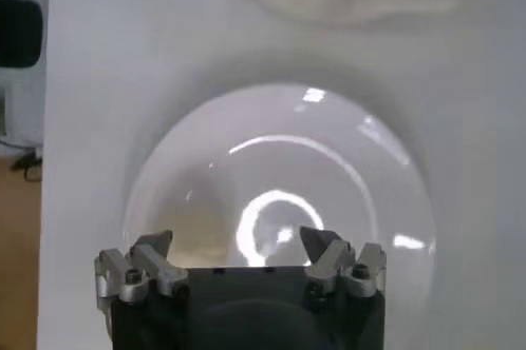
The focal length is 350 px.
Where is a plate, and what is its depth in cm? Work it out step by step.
Location: (281, 159)
Endpoints: (161, 141), (434, 249)
Apparent span = sqrt((434 - 161)**2 + (249 - 141)**2) = 294 px
True span ~ 30.5 cm
Distance = focal length * true span / apparent span = 350 * 30.5 / 294 = 36.3 cm
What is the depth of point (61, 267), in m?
0.357
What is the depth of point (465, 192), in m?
0.387
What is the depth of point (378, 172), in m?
0.368
